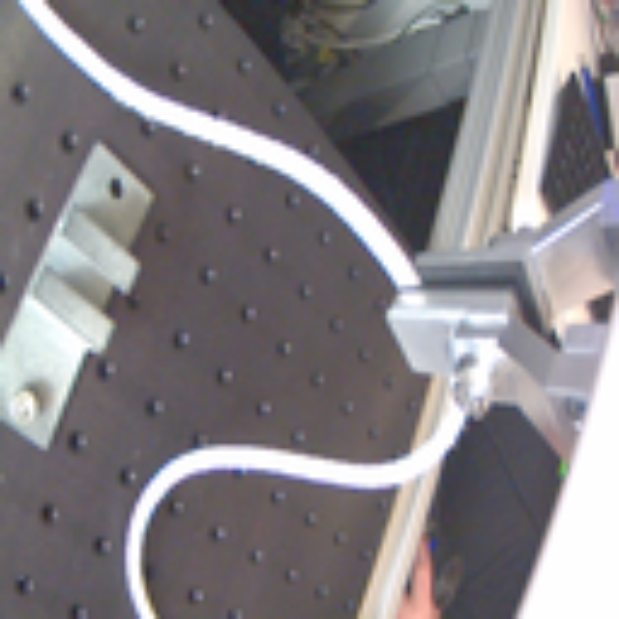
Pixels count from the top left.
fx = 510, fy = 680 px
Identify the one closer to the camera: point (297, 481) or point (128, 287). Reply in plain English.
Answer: It looks like point (128, 287) is nearer.
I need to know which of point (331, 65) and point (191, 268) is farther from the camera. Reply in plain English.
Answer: point (331, 65)
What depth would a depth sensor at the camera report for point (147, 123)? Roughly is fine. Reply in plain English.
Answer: The depth is 22 centimeters.
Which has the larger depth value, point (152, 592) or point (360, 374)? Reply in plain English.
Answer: Point (360, 374).
